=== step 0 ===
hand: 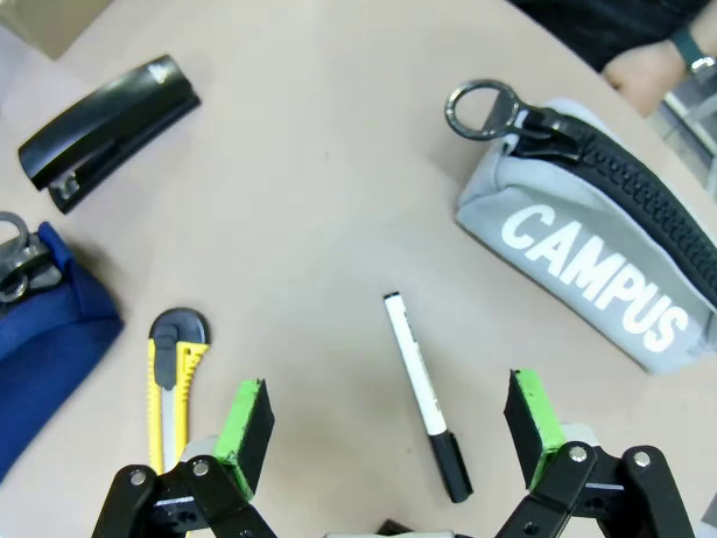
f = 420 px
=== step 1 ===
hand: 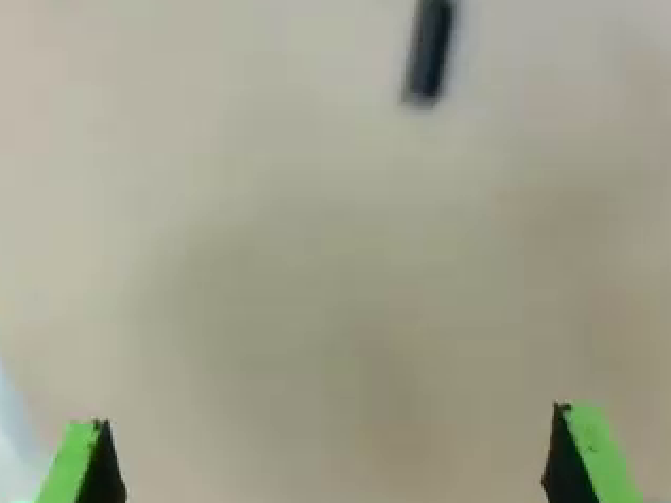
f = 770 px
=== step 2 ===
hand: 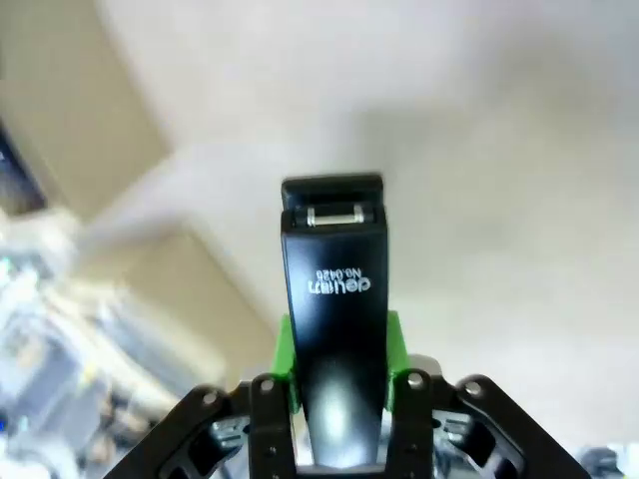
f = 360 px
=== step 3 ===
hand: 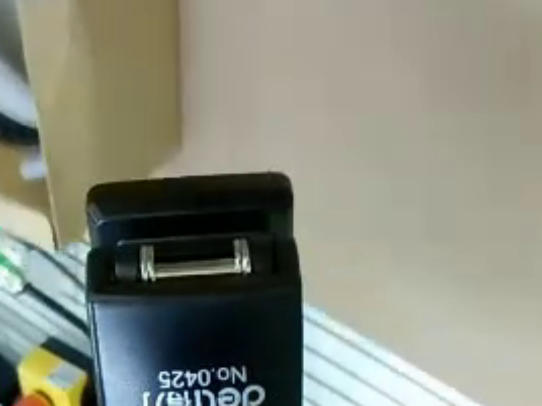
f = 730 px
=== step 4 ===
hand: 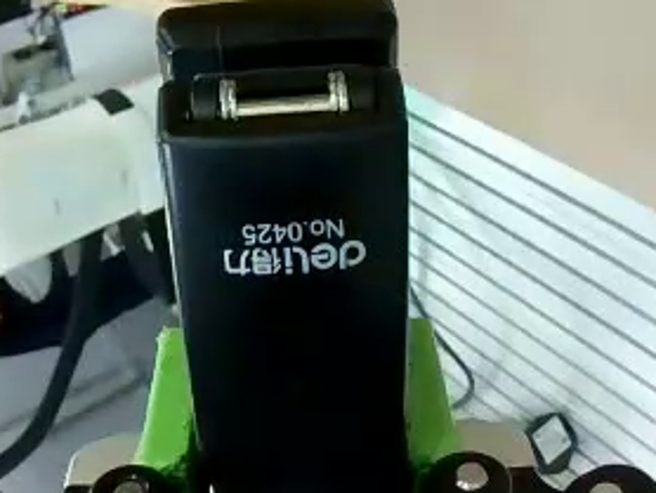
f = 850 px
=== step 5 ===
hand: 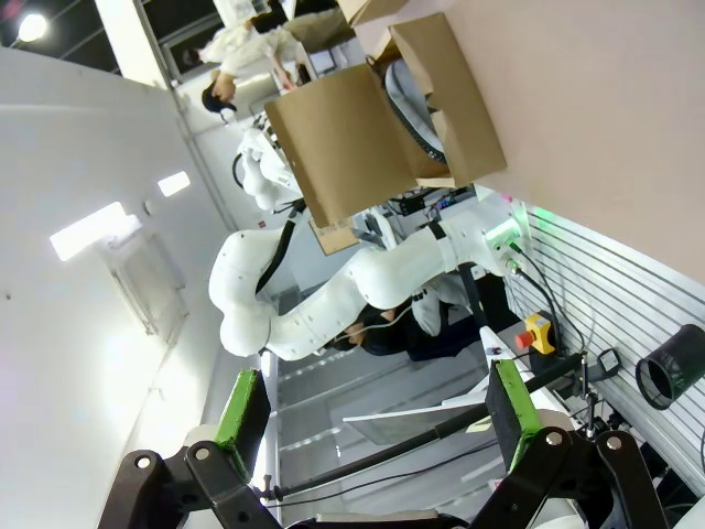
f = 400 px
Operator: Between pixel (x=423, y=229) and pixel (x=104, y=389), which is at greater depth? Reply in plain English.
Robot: Pixel (x=104, y=389) is more distant.
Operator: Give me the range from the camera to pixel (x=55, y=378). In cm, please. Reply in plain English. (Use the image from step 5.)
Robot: 152.7cm or so.
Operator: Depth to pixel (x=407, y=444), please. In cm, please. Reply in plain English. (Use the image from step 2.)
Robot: 7.6cm or so.
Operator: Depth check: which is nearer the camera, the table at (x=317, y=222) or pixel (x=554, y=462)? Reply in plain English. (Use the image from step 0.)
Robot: Pixel (x=554, y=462) is closer to the camera.
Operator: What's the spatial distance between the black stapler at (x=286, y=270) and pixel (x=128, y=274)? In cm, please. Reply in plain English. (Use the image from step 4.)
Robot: Roughly 306.2cm.
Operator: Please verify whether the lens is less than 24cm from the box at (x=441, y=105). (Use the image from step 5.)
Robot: No
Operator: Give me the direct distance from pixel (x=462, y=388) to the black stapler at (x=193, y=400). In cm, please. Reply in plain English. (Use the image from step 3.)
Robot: It comes to 25.4cm.
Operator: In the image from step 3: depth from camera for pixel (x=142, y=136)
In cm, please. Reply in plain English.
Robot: Somewhere near 29.6cm.
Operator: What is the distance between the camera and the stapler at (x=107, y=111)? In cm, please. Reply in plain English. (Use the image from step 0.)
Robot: Roughly 20.2cm.
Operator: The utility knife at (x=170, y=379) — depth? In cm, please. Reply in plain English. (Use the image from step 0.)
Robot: Close to 22.1cm.
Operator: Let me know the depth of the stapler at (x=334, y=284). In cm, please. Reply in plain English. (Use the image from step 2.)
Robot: About 10.0cm from the camera.
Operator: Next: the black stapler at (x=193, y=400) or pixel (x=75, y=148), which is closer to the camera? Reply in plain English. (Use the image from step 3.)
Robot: The nearer one is the black stapler at (x=193, y=400).
